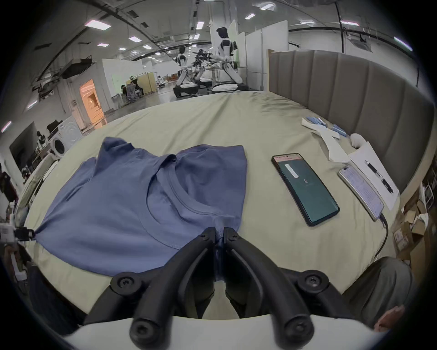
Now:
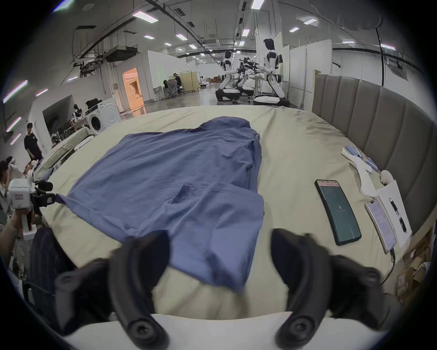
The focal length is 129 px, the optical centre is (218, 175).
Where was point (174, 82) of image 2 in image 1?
[132, 86]
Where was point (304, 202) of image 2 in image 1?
[260, 183]
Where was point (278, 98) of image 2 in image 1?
[236, 85]
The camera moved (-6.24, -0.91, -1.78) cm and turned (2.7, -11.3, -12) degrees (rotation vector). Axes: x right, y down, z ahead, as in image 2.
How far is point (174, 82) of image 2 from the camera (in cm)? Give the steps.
In image 1: (132, 86)
Lens distortion: too large to triangulate
Estimated depth ≈ 533.6 cm
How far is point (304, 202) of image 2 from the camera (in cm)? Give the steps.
In image 1: (260, 183)
Lens distortion: too large to triangulate
Estimated depth ≈ 21.8 cm
